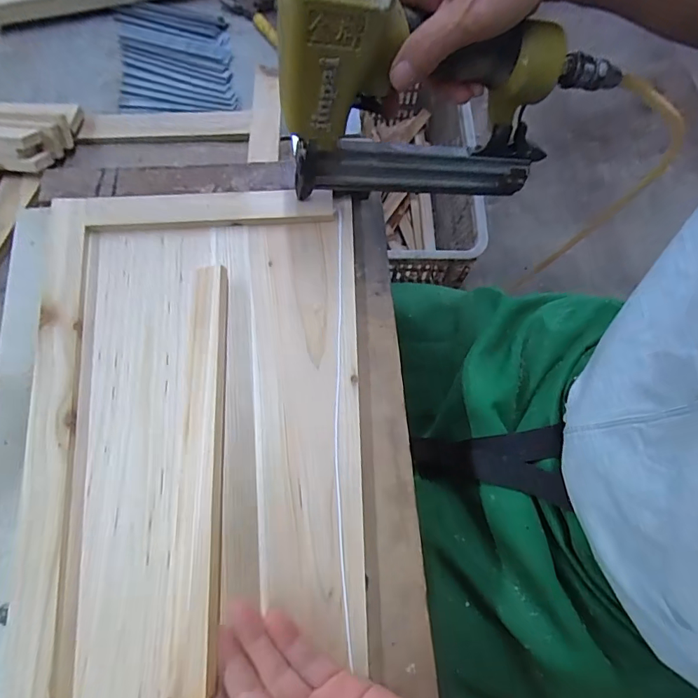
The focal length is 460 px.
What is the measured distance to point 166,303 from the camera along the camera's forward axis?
363mm

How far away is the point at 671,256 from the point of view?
29.7 centimetres

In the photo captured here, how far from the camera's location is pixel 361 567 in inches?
12.12

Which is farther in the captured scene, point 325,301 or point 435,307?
point 435,307

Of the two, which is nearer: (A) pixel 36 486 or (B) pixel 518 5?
(B) pixel 518 5

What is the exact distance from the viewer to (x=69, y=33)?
477 millimetres

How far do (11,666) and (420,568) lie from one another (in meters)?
0.254

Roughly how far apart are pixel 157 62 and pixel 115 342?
30.6 centimetres

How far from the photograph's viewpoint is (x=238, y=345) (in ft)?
1.143

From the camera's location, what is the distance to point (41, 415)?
12.77 inches

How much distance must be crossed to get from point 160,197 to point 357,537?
1.027 feet

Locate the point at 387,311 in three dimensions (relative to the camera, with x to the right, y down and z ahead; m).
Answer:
(0.031, -0.031, 0.382)

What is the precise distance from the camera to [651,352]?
29.4 cm

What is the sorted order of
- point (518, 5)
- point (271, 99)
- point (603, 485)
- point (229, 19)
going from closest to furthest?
point (518, 5)
point (603, 485)
point (271, 99)
point (229, 19)

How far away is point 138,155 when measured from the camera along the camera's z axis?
0.420 meters

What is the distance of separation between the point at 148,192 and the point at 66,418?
19.5cm

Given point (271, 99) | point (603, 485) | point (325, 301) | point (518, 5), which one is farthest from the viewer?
point (271, 99)

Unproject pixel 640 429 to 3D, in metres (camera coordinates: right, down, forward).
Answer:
(0.181, 0.050, 0.289)

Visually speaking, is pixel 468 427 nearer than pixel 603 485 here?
No

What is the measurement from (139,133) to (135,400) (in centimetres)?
25.7

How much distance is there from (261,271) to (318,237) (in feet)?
0.194

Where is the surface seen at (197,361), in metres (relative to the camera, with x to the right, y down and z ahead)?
(-0.112, 0.009, 0.343)

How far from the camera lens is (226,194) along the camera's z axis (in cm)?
39.4
